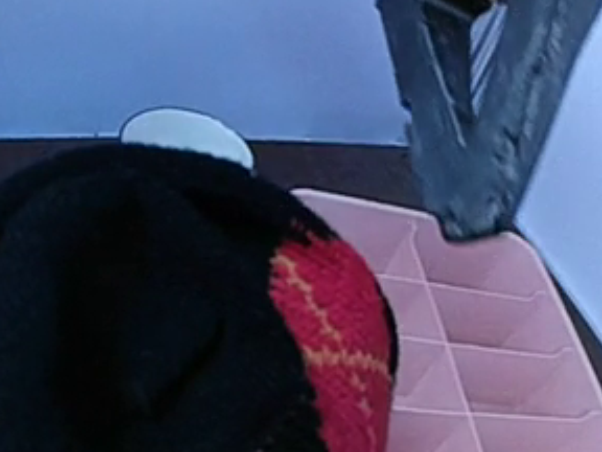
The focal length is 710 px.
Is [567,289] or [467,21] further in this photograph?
[567,289]

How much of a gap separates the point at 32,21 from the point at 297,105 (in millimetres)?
318

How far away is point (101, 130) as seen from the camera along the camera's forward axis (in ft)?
2.347

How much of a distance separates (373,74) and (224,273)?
0.765 m

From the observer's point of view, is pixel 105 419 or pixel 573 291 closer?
pixel 105 419

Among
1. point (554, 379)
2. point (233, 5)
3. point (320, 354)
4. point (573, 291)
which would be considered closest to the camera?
point (320, 354)

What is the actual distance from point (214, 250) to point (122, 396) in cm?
2.2

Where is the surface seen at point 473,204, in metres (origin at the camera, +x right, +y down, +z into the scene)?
(0.028, -0.004, 0.112)

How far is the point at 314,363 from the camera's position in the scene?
0.082m

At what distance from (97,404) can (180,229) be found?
24mm

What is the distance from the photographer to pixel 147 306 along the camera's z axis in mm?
73

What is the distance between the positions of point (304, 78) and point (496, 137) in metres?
0.689

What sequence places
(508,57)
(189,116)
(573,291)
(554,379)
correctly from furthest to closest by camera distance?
(573,291) > (189,116) > (554,379) > (508,57)

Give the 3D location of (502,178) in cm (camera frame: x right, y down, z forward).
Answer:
(3.2, -0.8, 10.8)

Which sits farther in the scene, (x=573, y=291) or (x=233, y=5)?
(x=573, y=291)

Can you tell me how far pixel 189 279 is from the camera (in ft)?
0.253

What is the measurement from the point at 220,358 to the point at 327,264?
2.5 cm

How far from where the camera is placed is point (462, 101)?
0.414 ft

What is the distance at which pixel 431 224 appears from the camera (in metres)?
0.575

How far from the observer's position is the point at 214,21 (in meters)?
0.684

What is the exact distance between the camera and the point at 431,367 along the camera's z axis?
1.611 feet

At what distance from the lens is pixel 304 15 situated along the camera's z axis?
0.722m

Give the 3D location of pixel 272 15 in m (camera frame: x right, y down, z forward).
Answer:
(-0.026, -0.216, 0.709)
